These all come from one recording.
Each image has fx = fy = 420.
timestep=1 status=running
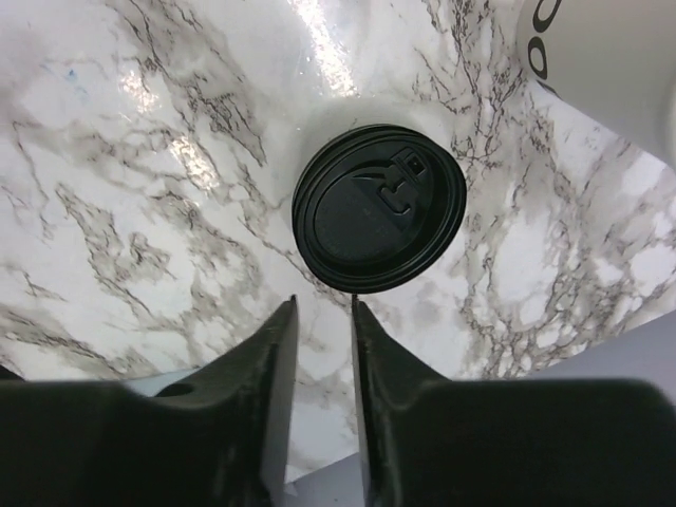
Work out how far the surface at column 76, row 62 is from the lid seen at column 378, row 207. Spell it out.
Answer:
six inches
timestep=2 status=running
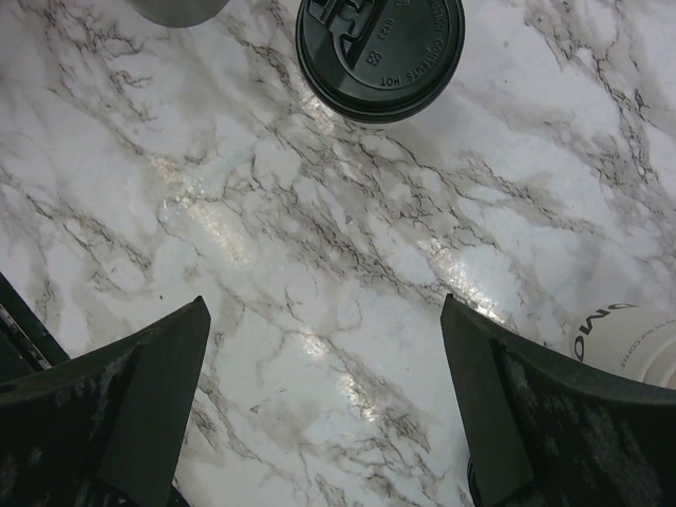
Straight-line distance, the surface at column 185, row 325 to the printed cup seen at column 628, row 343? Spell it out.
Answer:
ten inches
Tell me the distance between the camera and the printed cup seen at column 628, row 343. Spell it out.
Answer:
ten inches
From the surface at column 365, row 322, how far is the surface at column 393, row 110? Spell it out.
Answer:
seven inches
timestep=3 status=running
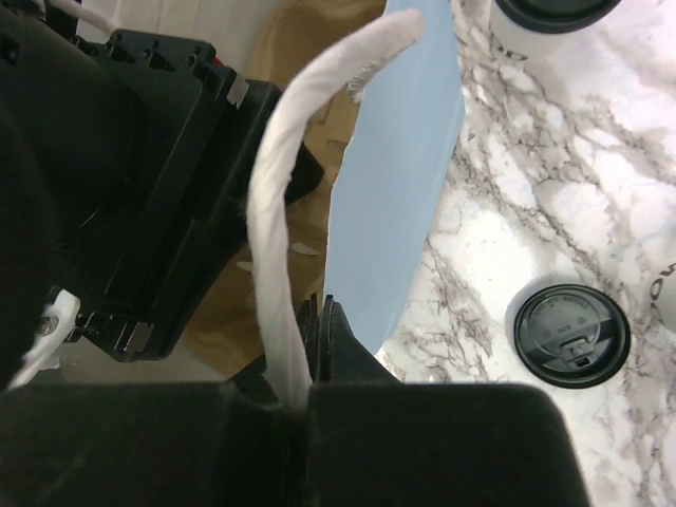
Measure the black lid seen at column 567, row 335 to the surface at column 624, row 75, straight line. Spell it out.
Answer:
nine inches
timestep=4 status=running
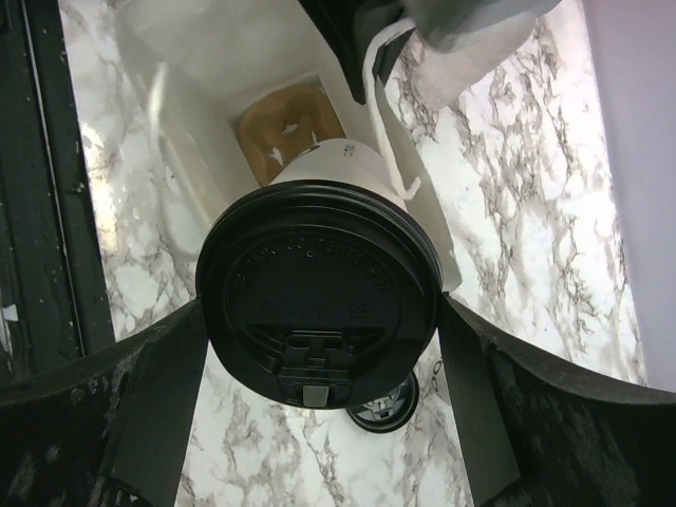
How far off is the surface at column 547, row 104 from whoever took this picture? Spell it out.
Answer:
twenty-four inches
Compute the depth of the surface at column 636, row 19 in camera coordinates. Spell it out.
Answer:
twenty-two inches
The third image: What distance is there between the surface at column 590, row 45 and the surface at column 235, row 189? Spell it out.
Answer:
fourteen inches
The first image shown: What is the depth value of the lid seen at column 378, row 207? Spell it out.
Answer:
nine inches
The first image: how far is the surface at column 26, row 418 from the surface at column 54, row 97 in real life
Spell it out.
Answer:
eight inches
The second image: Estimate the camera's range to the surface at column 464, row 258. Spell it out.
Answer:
thirteen inches
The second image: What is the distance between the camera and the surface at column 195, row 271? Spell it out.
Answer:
fourteen inches
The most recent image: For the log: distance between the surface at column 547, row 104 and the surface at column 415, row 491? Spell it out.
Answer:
twenty-two inches
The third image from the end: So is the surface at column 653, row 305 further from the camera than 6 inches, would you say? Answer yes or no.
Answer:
yes
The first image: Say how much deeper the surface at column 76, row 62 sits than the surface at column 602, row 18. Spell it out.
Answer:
one inch
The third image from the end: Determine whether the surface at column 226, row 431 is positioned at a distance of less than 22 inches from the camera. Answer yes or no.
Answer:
yes
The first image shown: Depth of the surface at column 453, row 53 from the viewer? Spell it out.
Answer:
eight inches
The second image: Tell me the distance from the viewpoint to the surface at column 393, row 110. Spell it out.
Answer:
nine inches
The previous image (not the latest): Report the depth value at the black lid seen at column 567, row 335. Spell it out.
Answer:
fifteen inches
